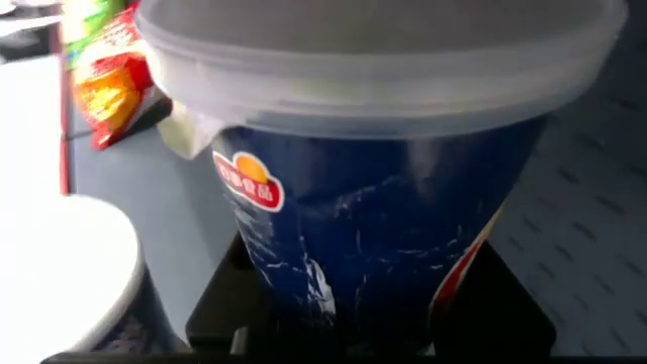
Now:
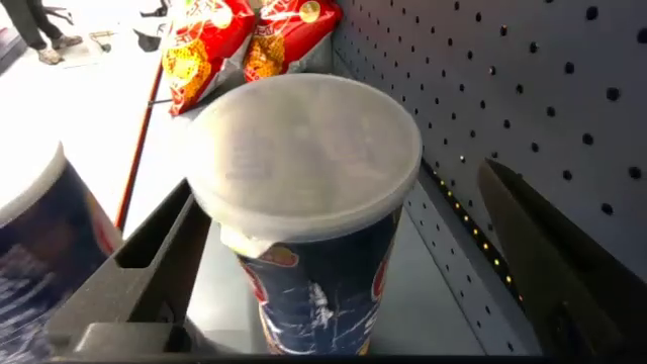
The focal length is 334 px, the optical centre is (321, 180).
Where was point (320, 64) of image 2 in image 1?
hidden
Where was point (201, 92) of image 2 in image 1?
[130, 121]
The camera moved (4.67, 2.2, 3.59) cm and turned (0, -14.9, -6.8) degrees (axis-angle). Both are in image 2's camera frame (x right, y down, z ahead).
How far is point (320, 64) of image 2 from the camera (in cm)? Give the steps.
Match in image 1: hidden, so can't triangulate
Depth by eye ~ 53.1 cm
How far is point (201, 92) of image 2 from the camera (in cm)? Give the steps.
Match in image 1: (130, 121)
Lens distortion: small
With the camera's turn undone = (130, 121) rotated by (0, 14.9, 6.8) degrees = (239, 112)
Parallax in x = 239 - 201 = 38 px
Pixels from centre = 239 - 321 = -82 px
Depth = (focal length * move right - pixels from centre * move ahead) / parallax = (334 * 4.67 - (-82) * 3.59) / 38 = (1559.78 - (-294.38)) / 38 = 1854.16 / 38 = 48.8 cm
